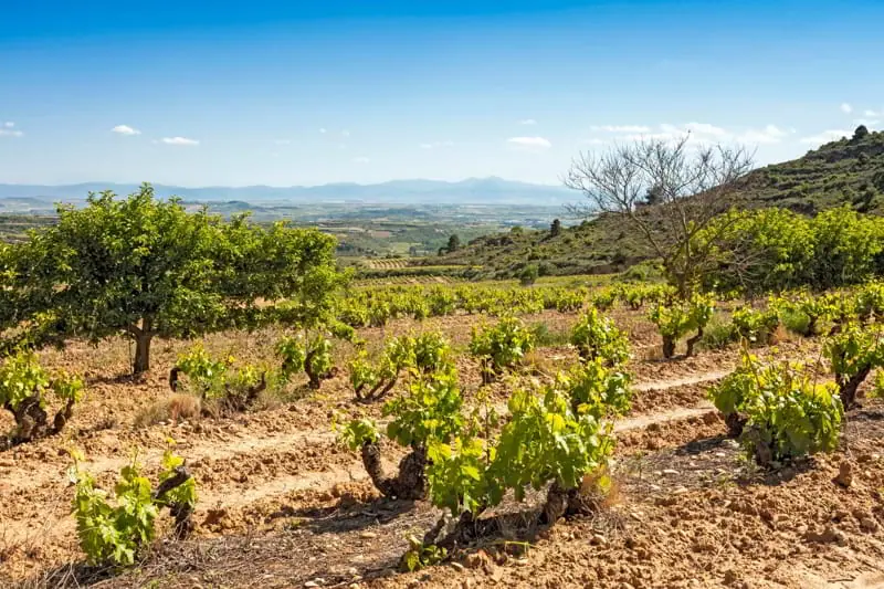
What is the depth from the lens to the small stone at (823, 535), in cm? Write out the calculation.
Opposite edges: (804, 534), (847, 539)
True size parallel to the image plane ≈ 32.4 cm
Size in pixels = √((847 − 804)² + (539 − 534)²) = 43 px
Focal length ≈ 630 px
Depth = focal length × true size / size in pixels = 630 × 32.4 / 43 = 474.7 cm
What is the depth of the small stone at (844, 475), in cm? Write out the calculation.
Opposite edges: (843, 460), (843, 487)
True size parallel to the image plane ≈ 24.1 cm
Size in pixels = 487 − 460 = 27 px
Depth = focal length × true size / size in pixels = 630 × 24.1 / 27 = 562.3 cm
